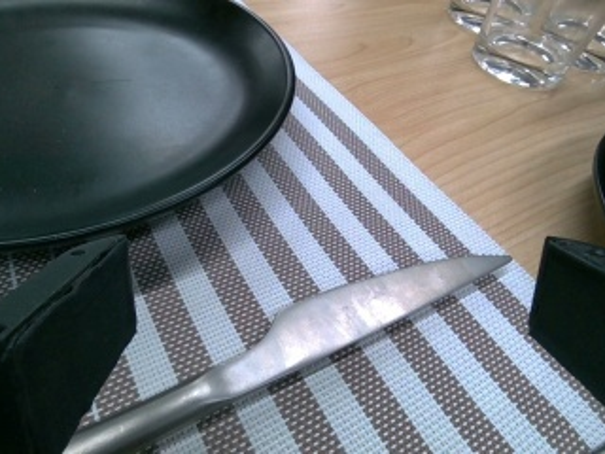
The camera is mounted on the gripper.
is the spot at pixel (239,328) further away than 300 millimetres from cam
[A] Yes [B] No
B
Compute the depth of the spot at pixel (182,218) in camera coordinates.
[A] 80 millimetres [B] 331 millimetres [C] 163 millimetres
C
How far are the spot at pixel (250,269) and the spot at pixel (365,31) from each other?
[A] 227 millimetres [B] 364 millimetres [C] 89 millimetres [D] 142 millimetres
A
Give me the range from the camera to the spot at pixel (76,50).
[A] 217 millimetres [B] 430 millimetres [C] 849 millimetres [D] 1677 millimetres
A
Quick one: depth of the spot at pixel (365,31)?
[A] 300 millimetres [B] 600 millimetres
A
